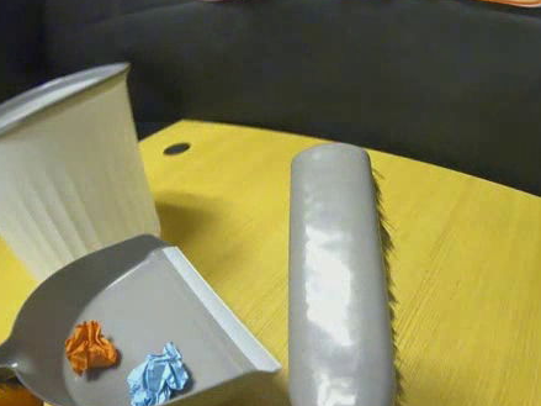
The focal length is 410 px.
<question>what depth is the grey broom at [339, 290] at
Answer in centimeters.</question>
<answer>~11.9 centimeters</answer>
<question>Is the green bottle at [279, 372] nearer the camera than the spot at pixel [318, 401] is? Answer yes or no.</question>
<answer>I don't see any green bottle in this image.</answer>
